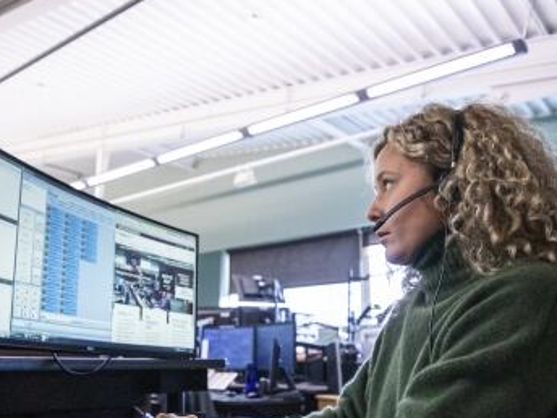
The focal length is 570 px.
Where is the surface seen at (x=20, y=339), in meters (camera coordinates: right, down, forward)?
(-0.52, 0.26, 1.11)

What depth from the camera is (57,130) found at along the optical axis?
6.24 meters

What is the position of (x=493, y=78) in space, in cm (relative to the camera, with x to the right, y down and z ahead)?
(165, -97, 454)

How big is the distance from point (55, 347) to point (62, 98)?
4683 millimetres

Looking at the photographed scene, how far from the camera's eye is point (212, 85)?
16.7 feet

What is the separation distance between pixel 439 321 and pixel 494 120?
17.8 inches

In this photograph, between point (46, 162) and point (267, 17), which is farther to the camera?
point (46, 162)

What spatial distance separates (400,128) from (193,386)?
964mm

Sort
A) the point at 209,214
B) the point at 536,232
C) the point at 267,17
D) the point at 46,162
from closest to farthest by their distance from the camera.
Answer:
the point at 536,232, the point at 267,17, the point at 46,162, the point at 209,214

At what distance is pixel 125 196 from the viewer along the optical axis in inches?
320

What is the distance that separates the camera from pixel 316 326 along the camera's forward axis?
465cm

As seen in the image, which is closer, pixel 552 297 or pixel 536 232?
pixel 552 297

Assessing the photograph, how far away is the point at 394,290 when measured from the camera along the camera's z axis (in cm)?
141

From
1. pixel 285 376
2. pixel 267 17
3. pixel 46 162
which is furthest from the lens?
pixel 46 162

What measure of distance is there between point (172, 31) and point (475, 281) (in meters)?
3.87

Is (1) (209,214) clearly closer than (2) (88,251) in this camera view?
No

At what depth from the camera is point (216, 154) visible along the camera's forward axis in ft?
24.0

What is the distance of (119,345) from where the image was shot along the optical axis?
4.45ft

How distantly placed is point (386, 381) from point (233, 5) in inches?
135

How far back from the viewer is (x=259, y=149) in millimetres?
6825

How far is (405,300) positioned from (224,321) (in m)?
3.37

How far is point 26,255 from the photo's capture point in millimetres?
1154

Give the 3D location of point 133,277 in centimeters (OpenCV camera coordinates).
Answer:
(-37, 18, 144)
